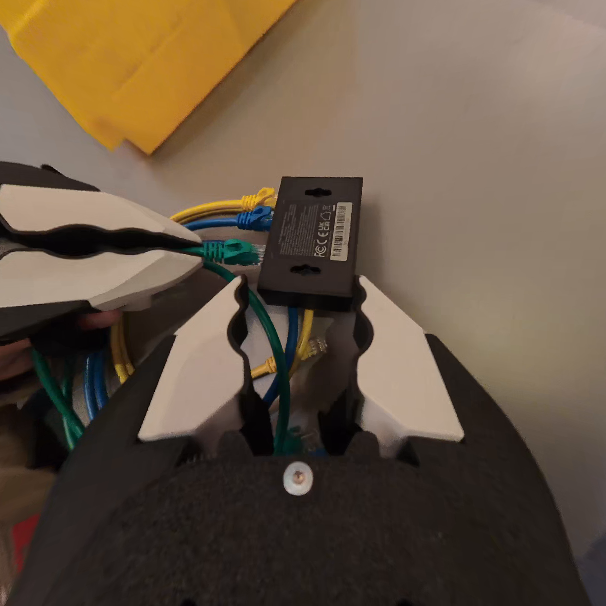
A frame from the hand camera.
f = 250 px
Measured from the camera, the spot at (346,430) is 154 millimeters away.
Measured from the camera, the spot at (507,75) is 170 millimeters away.
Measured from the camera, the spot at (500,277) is 149 millimeters away.
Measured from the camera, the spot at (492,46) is 177 millimeters away.
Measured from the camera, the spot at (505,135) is 164 millimeters away.
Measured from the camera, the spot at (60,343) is 129 millimeters away.
